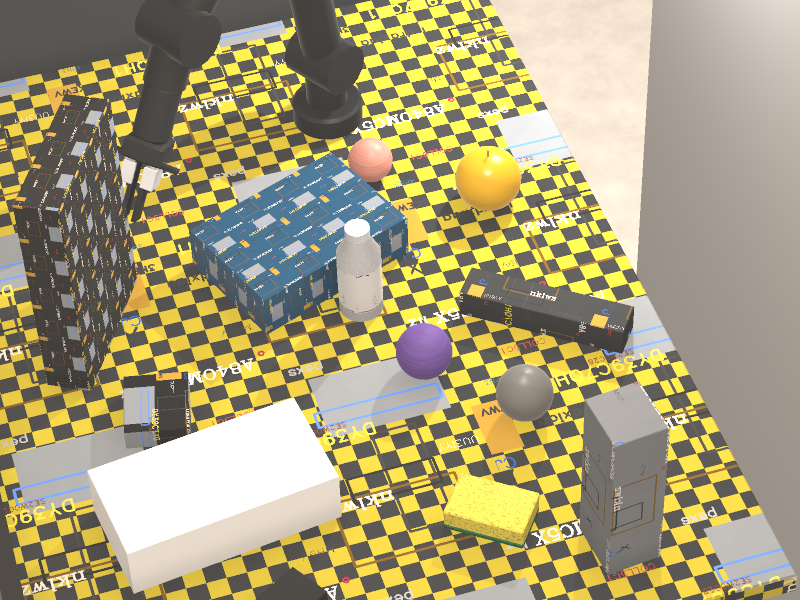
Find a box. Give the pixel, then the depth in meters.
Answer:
(156, 408), 2.871 meters

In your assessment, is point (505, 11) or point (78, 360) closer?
point (78, 360)

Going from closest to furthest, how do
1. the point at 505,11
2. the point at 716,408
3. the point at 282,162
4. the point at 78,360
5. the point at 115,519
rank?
the point at 115,519 < the point at 78,360 < the point at 282,162 < the point at 716,408 < the point at 505,11

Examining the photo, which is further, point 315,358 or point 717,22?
point 717,22

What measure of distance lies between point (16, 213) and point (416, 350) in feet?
1.613

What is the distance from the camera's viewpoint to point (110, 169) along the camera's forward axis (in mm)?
2881

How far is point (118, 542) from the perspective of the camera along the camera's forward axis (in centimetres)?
270.4

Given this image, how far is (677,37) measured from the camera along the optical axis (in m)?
3.536

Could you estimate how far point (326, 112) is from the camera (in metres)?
3.207

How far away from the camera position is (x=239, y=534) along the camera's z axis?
273.1 cm

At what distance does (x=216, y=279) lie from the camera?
3031mm

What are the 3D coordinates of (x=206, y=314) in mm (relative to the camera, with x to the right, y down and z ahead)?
(-235, 18, 3012)

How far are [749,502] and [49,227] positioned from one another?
0.840 m

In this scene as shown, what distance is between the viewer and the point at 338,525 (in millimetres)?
2781

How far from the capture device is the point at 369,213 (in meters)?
3.039

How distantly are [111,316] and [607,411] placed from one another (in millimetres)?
682

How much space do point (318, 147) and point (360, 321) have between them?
317 millimetres

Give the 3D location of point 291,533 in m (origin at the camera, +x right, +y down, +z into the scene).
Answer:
(-0.121, 0.261, 2.770)
